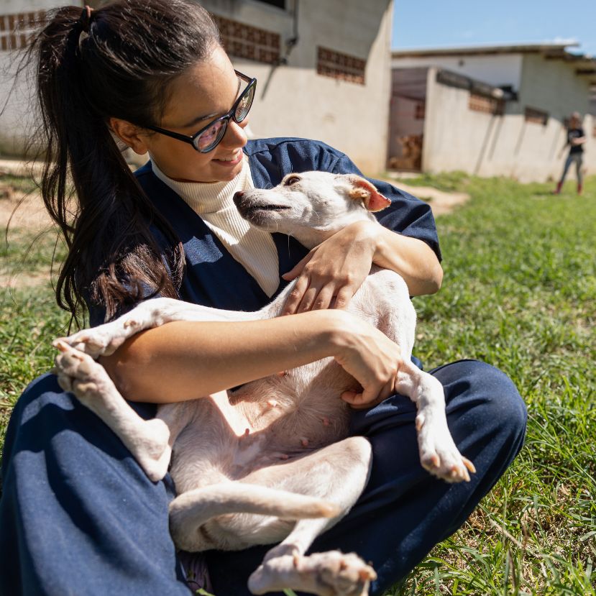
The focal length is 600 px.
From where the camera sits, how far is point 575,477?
224 cm

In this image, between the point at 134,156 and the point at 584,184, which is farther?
the point at 584,184

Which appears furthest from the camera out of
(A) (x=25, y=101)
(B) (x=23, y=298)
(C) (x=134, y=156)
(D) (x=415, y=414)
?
(C) (x=134, y=156)

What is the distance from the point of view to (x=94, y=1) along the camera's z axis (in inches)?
269

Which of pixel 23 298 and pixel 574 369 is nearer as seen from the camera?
pixel 574 369

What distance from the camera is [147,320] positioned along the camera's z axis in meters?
1.72

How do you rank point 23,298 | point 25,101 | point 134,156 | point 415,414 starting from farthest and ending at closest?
point 134,156 → point 23,298 → point 25,101 → point 415,414

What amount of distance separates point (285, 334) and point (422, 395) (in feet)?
1.45

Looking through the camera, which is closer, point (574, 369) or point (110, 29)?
point (110, 29)

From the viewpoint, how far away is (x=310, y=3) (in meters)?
10.3

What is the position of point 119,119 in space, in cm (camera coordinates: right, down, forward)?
(-57, -57, 194)

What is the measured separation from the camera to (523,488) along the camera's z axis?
7.22 ft

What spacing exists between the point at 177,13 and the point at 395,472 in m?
1.49

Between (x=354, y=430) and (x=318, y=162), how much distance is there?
3.71ft

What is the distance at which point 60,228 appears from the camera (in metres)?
2.00

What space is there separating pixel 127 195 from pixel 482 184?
46.3 ft

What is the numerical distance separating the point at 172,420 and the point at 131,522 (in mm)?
364

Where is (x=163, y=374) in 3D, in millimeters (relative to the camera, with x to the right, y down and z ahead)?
(-369, 211, 1654)

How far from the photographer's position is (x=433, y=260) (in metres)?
2.23

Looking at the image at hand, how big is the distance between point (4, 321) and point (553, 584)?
320cm

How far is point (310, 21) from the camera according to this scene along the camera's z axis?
34.2 ft

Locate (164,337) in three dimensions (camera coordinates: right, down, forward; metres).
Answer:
(-0.37, 0.11, 1.67)

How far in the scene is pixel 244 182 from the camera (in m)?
2.23
